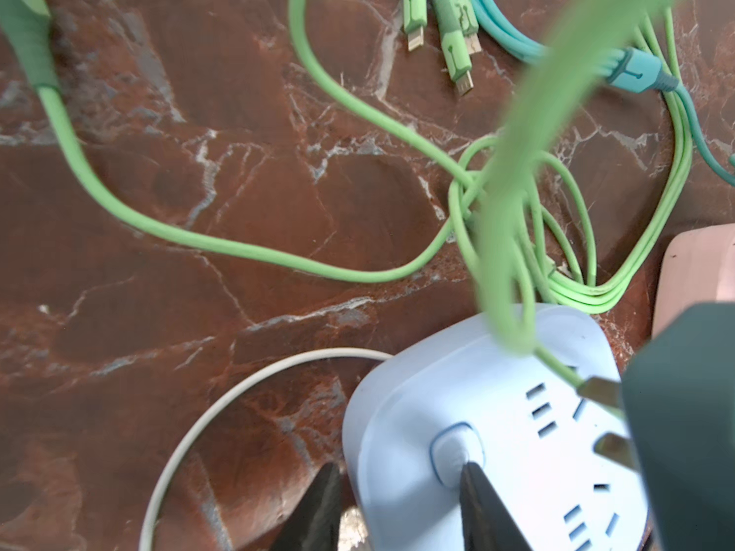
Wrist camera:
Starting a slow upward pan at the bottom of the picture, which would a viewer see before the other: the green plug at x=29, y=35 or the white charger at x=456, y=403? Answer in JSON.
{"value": "the white charger"}
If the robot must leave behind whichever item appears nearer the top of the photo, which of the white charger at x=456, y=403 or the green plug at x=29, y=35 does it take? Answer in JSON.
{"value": "the white charger"}
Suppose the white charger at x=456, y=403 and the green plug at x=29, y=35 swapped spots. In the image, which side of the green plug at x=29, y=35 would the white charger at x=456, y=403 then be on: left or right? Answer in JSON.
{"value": "left"}
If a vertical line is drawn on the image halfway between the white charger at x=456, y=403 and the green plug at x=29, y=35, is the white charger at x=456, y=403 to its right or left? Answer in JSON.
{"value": "right"}
